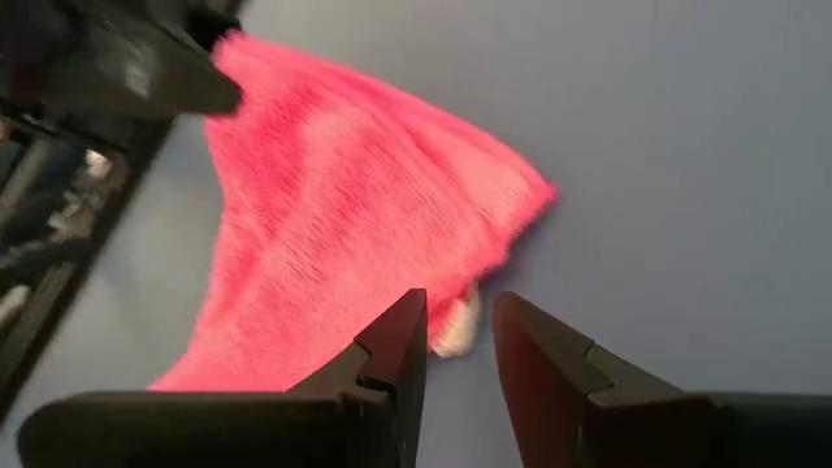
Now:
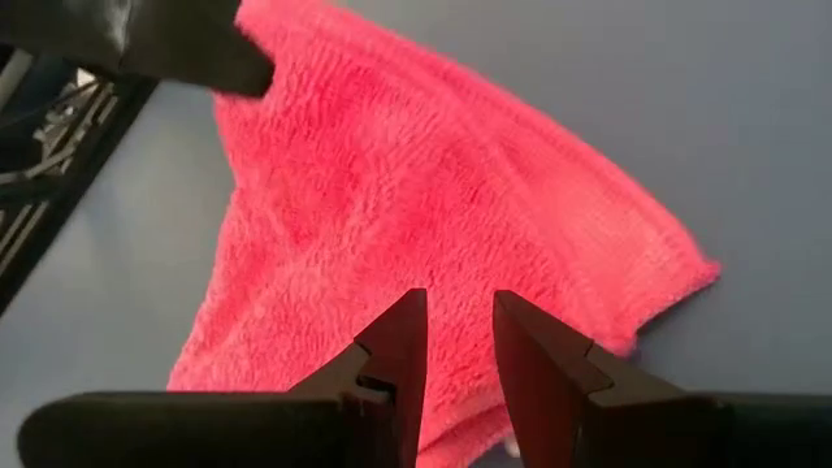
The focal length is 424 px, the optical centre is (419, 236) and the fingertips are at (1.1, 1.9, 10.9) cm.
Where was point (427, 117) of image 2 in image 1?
[355, 121]
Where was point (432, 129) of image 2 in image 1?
[360, 129]
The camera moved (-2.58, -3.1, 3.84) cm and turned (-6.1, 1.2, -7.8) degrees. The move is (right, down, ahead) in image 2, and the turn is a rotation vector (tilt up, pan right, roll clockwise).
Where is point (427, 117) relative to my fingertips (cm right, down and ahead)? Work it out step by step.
Same point in image 1: (355, 121)
Lens distortion: small
Corrected for the turn = (355, 121) rotated by (6.1, -1.2, 7.8) degrees = (363, 62)
Disparity in x = 363 − 427 = -64 px
Pixels from centre = 363 − 419 = -56 px
Depth = (focal length × move right − pixels from centre × move ahead) / disparity = (424 × (-2.58) − (-56) × 3.84) / (-64) = (-1093.92 − (-215.04)) / (-64) = -878.88 / (-64) = 13.7 cm
Right of the camera = (x − centre x) × depth / focal length = (427 − 419) × 13.7 / 424 = 0.3 cm
Down from the camera = (y − centre y) × depth / focal length = (117 − 236) × 13.7 / 424 = -3.8 cm
From the fingertips = (right, down, depth) − fingertips = (0.3, -3.8, 13.7) − (1.1, 1.9, 10.9) = (-0.8, -5.7, 2.8) cm
If I closed now, would that point be between the fingertips? no
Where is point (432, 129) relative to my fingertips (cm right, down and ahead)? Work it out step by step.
Same point in image 1: (360, 129)
Lens distortion: small
Corrected for the turn = (360, 129) rotated by (6.1, -1.2, 7.8) degrees = (368, 71)
Disparity in x = 368 − 432 = -64 px
Pixels from centre = 368 − 419 = -51 px
Depth = (focal length × move right − pixels from centre × move ahead) / disparity = (424 × (-2.58) − (-51) × 3.84) / (-64) = (-1093.92 − (-195.84)) / (-64) = -898.08 / (-64) = 14.0 cm
Right of the camera = (x − centre x) × depth / focal length = (432 − 419) × 14.0 / 424 = 0.4 cm
Down from the camera = (y − centre y) × depth / focal length = (129 − 236) × 14.0 / 424 = -3.5 cm
From the fingertips = (right, down, depth) − fingertips = (0.4, -3.5, 14.0) − (1.1, 1.9, 10.9) = (-0.7, -5.4, 3.1) cm
If I closed now, would that point be between the fingertips? no
